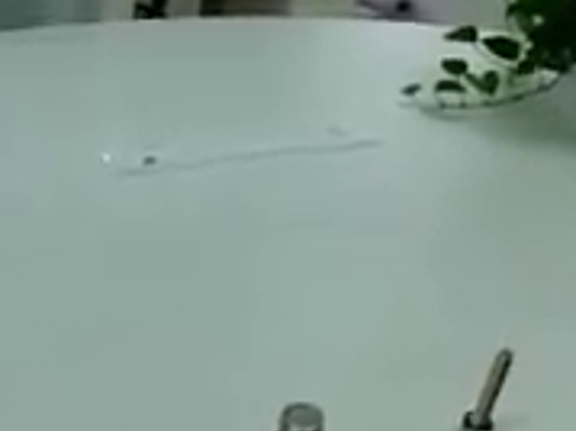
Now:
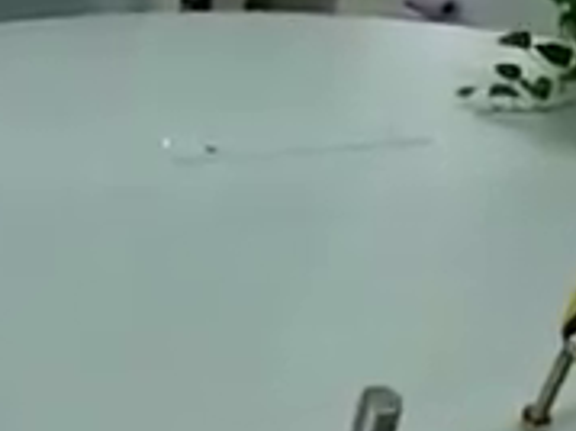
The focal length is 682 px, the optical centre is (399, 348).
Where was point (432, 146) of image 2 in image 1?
[378, 148]
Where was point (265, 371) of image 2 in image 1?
[200, 389]
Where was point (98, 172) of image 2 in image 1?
[37, 190]
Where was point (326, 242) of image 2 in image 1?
[265, 253]
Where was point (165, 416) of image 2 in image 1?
out of view
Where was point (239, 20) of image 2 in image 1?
[187, 27]
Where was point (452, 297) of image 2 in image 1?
[392, 303]
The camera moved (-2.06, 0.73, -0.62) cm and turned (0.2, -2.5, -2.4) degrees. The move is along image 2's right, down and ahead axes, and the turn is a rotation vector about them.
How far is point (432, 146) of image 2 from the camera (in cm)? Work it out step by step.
In image 1: (378, 148)
Lens distortion: too large to triangulate
Depth by eye: about 74.7 cm
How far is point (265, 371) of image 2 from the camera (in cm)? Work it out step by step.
In image 1: (200, 389)
Lens distortion: too large to triangulate
Depth by eye: about 38.8 cm
